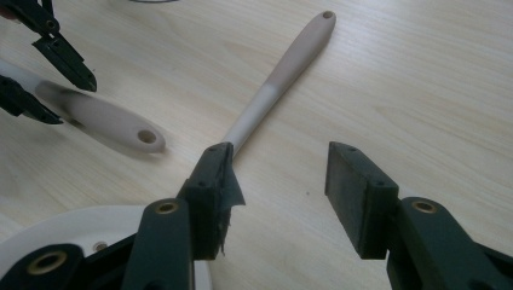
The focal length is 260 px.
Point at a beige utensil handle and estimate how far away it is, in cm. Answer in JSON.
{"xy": [312, 39], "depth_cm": 22.8}
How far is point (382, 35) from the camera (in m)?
0.250
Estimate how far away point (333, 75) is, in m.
0.224
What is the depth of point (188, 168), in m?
0.181
